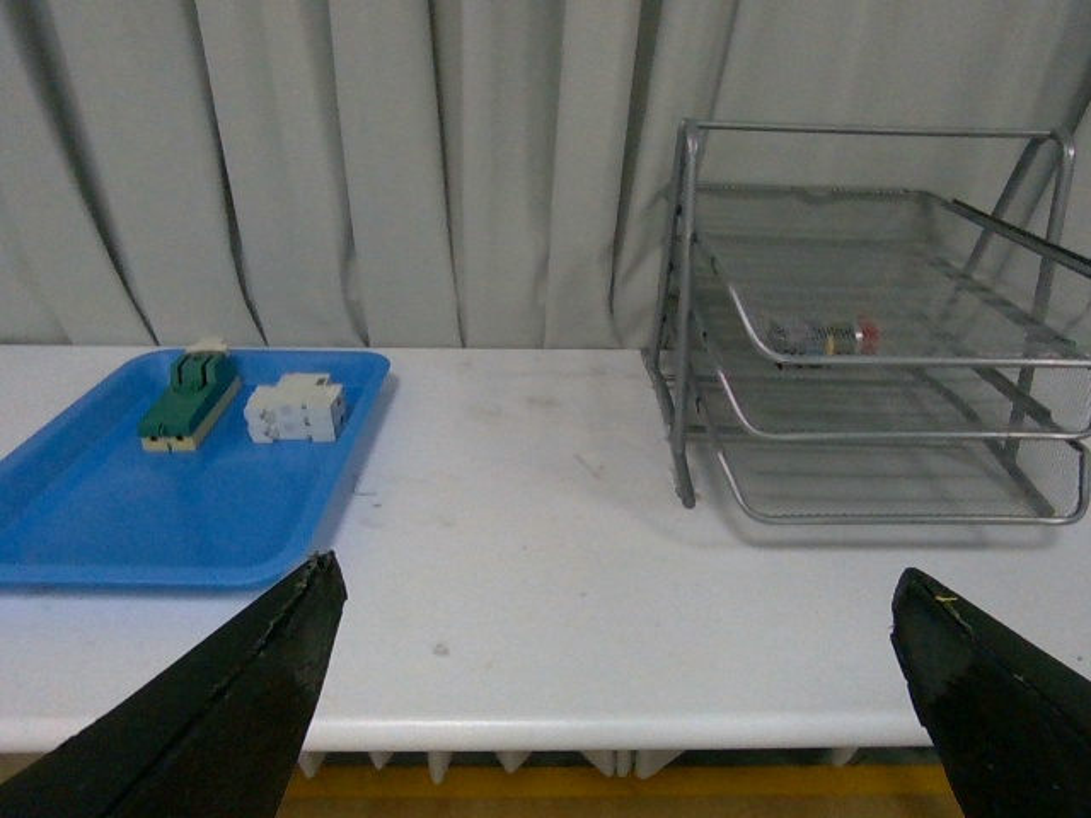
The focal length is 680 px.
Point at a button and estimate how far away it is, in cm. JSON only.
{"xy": [839, 338], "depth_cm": 50.7}
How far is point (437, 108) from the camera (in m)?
0.622
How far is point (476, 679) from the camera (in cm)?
39.8
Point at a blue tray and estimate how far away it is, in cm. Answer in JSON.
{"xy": [120, 513], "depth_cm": 52.5}
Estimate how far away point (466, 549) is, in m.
0.493
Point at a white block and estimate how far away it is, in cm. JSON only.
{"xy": [294, 411], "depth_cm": 59.1}
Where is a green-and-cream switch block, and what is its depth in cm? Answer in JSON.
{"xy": [190, 401], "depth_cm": 60.8}
